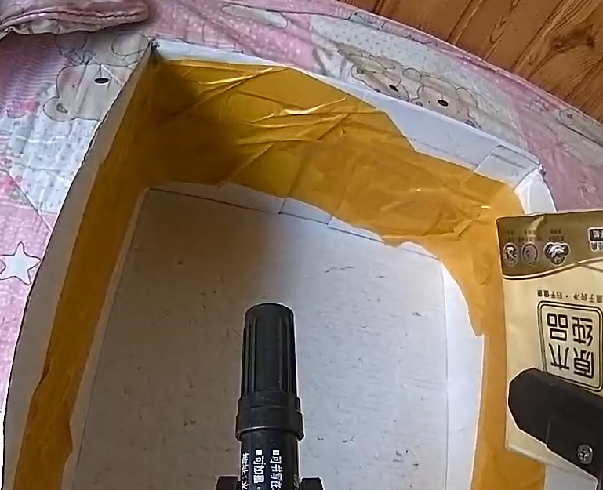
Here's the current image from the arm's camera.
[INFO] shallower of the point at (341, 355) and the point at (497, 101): the point at (341, 355)
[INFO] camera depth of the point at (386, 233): 314 millimetres
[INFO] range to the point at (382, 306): 297 millimetres
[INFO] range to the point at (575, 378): 126 millimetres
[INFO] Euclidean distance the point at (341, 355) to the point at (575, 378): 158 millimetres
